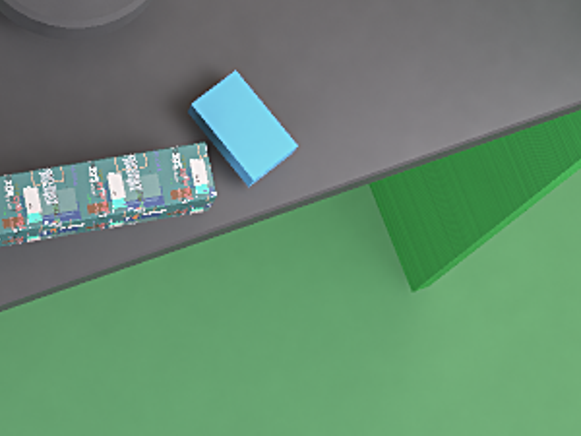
The box seen at column 66, row 200 appears at a camera distance of one hundred thirty-seven centimetres.
Between the spot at pixel column 43, row 312 and the spot at pixel column 97, row 181, the object deeper in the scene is the spot at pixel column 43, row 312.
Of the spot at pixel column 153, row 200 and the spot at pixel column 215, row 252, the shallower in depth is the spot at pixel column 153, row 200.
The block seen at column 243, row 128 appears at a camera distance of one hundred forty-three centimetres.
The spot at pixel column 47, row 237 is at a depth of one hundred forty-one centimetres.
From the lens, the spot at pixel column 51, row 212 is about one hundred thirty-seven centimetres away.
The distance from the box seen at column 66, row 200 to the block seen at column 243, row 128 is fourteen centimetres.
The spot at pixel column 235, row 144 sits one hundred forty-three centimetres from the camera.
